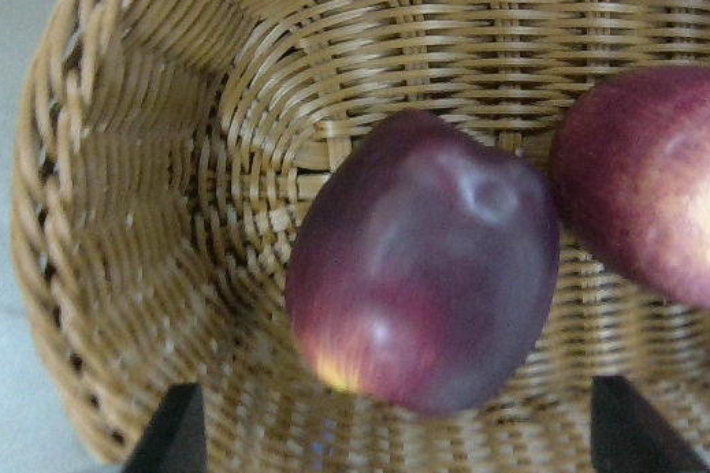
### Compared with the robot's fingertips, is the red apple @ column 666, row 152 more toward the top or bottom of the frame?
Top

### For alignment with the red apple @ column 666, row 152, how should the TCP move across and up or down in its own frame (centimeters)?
Right: 7.4 cm, up: 6.0 cm

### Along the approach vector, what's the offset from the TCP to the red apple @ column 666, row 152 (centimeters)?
1.8 cm

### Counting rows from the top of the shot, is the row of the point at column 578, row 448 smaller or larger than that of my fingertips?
Larger

